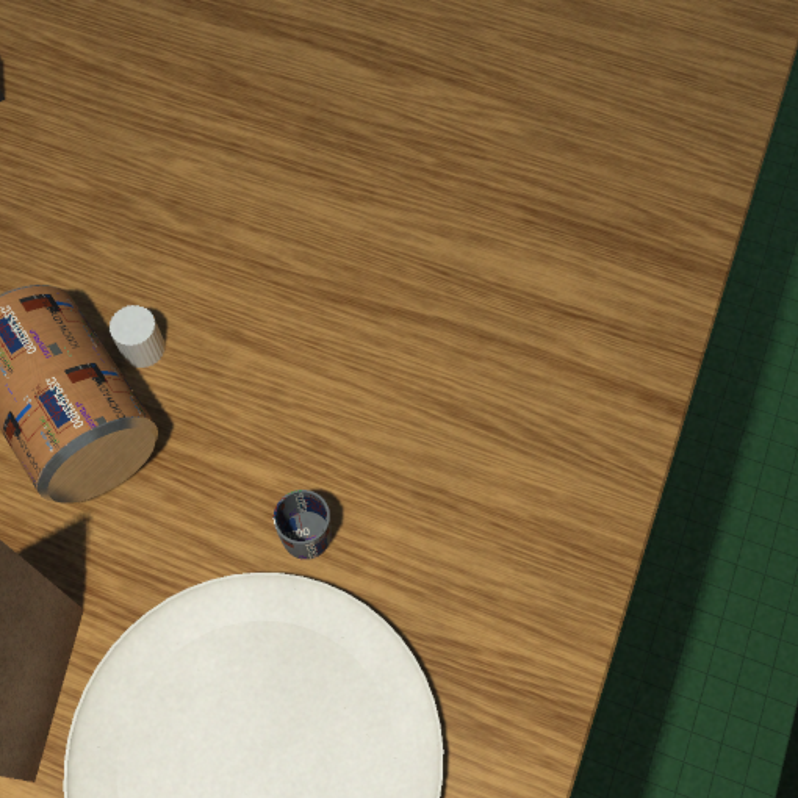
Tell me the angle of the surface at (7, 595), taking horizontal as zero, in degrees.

approximately 90 degrees

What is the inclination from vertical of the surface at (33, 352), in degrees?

approximately 87 degrees

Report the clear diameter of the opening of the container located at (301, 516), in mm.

approximately 28 mm

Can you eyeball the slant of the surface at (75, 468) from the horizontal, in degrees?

approximately 90 degrees

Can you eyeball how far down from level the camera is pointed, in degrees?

approximately 66 degrees

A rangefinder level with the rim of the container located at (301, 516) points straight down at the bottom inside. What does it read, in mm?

approximately 33 mm

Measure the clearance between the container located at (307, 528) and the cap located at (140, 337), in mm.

approximately 133 mm

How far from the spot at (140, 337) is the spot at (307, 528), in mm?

approximately 153 mm

